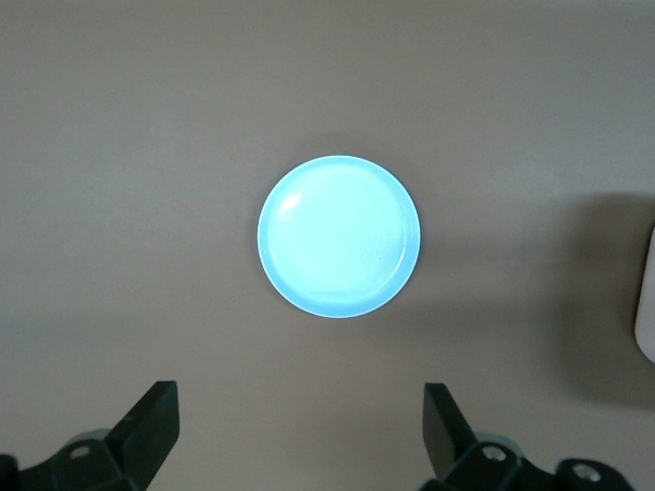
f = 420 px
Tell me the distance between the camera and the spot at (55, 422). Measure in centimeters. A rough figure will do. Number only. 52
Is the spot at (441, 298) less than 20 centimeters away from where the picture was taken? Nope.
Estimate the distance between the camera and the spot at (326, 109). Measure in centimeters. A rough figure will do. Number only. 48
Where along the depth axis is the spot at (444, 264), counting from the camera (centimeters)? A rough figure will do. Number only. 50
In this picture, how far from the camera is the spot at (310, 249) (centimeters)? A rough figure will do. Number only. 49
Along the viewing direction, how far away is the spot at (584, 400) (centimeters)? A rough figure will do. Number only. 50
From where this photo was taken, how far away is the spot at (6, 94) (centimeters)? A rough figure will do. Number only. 49
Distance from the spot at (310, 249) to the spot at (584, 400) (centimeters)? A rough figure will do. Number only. 38
